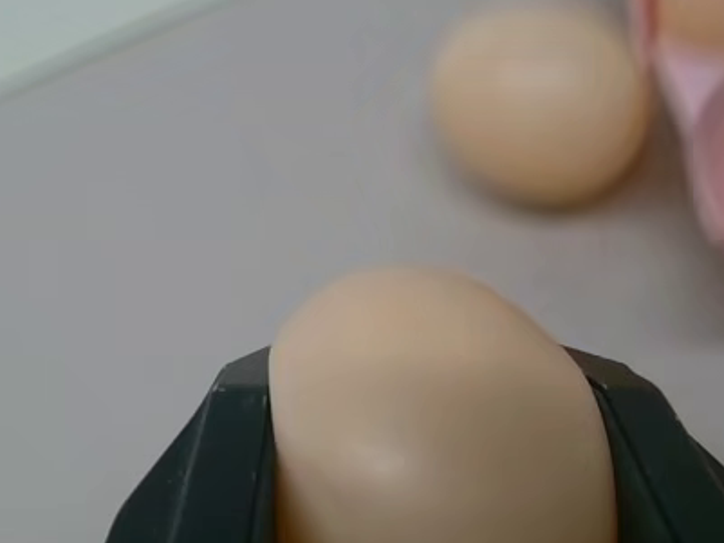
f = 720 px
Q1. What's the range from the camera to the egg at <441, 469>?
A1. 6.5 centimeters

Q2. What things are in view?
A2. Brown eggs, dark gripper fingers, a pink object and a pale flat edge on a grey surface.

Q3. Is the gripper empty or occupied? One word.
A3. Occupied

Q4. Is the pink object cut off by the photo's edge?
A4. Yes, at the right edge.

